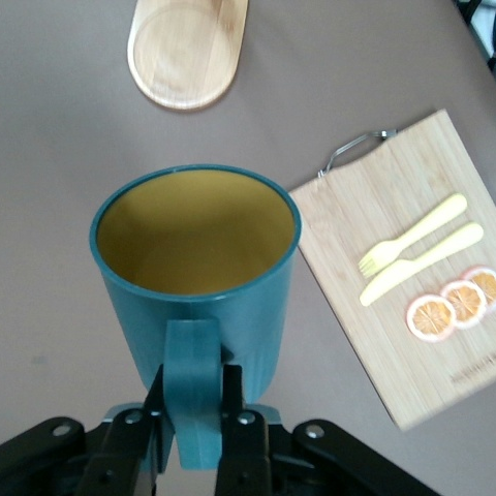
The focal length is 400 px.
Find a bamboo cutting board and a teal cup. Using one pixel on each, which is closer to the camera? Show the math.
Bamboo cutting board: pixel (369, 200), depth: about 49.3 cm
Teal cup: pixel (194, 242), depth: about 19.9 cm
Depths: 19.9 < 49.3
Closer to the camera: teal cup
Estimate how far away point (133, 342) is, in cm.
15.7
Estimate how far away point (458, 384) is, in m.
0.50
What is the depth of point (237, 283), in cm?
20.8
